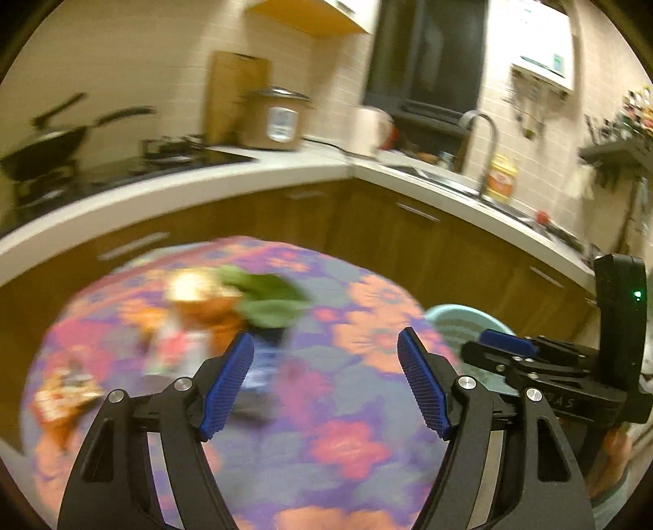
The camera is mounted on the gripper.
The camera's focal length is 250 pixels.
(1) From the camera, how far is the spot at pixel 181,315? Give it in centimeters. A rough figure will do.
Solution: 21 centimetres
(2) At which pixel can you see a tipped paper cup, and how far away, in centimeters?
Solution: Tipped paper cup not visible
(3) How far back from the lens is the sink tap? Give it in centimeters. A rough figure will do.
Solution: 82 centimetres
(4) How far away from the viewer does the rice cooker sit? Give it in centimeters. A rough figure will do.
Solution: 76 centimetres
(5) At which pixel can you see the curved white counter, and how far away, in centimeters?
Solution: 286,171, 61 centimetres
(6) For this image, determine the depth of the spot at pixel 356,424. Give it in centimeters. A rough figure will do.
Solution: 21 centimetres
